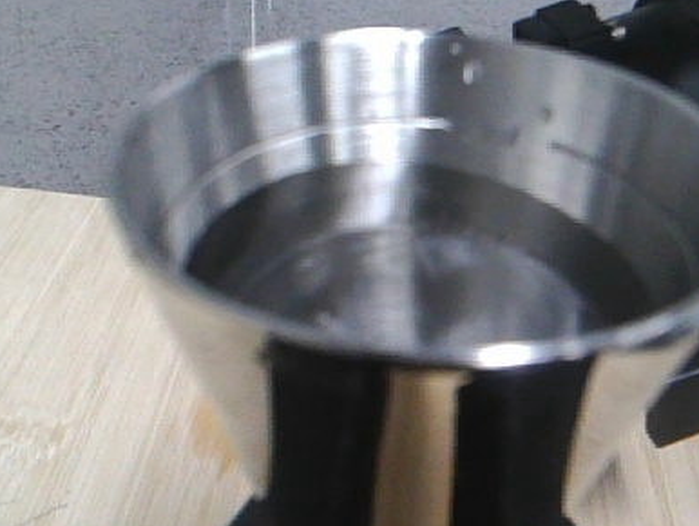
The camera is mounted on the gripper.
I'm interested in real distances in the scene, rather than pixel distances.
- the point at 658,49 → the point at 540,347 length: 0.18 m
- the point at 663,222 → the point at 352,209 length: 0.03 m
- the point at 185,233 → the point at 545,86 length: 0.04 m
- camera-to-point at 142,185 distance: 0.07 m
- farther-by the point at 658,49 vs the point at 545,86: 0.13 m
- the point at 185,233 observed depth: 0.08 m
